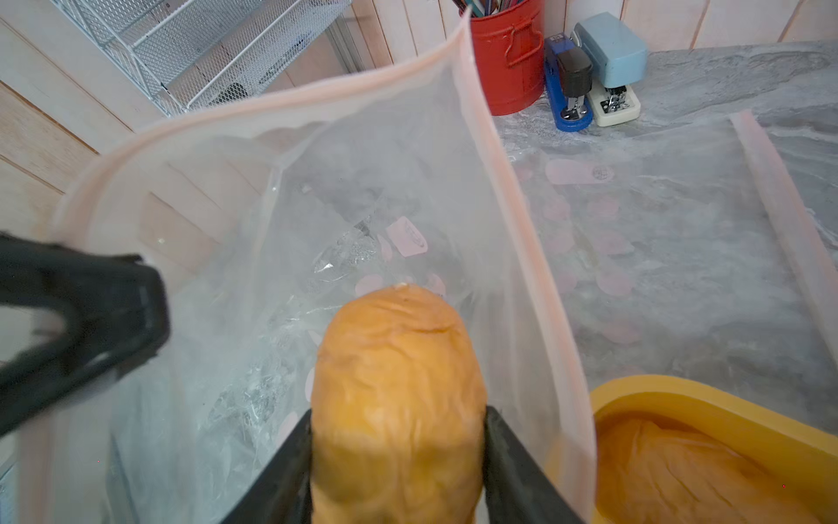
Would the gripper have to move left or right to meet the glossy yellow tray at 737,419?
right
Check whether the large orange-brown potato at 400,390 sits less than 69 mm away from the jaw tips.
yep
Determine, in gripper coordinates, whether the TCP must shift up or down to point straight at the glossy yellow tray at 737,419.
down
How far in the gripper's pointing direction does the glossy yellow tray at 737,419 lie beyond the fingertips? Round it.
roughly 0.03 m
